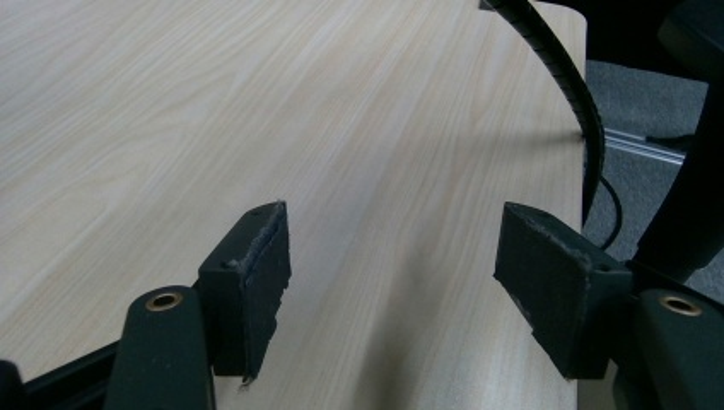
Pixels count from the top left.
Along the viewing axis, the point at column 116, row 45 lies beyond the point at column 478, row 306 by 0.118 metres.
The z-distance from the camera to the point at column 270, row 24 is 0.303 metres.
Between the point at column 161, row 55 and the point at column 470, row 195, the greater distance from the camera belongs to the point at column 161, row 55.
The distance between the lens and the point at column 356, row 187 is 0.202 metres.
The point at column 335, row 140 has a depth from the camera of 0.223 metres.
